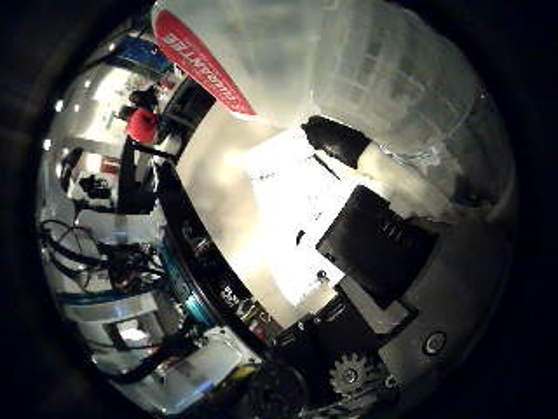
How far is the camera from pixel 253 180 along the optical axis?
26.2cm

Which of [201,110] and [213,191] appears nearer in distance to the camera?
[213,191]

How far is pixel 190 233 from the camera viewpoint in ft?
1.201

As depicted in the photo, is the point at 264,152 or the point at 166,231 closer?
the point at 264,152

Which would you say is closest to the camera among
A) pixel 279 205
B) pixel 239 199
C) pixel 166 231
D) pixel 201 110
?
pixel 279 205

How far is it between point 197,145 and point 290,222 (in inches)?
16.16

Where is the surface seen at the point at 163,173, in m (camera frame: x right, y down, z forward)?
(-0.779, -0.222, 0.692)

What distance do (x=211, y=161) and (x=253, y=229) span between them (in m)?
0.235

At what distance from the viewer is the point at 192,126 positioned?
3.311ft

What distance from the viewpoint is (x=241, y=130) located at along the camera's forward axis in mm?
309

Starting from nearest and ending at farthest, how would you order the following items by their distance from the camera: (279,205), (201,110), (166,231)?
(279,205) → (166,231) → (201,110)

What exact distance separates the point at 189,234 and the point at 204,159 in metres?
0.243

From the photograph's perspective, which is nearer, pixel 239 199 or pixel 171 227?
pixel 239 199

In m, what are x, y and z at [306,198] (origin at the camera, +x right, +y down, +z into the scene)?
(0.044, -0.013, 0.210)

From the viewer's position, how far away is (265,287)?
257 millimetres

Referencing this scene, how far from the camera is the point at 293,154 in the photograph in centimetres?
23.0

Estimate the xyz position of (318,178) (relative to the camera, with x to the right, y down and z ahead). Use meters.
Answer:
(0.063, -0.044, 0.204)

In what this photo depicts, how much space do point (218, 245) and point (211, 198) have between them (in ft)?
0.412

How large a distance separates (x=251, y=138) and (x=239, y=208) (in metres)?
0.170

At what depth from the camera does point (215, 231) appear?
31.9 centimetres

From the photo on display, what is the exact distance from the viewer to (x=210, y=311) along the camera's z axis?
26.2cm

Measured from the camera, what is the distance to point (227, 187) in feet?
1.020

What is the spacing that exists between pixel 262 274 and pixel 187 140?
2.045 m
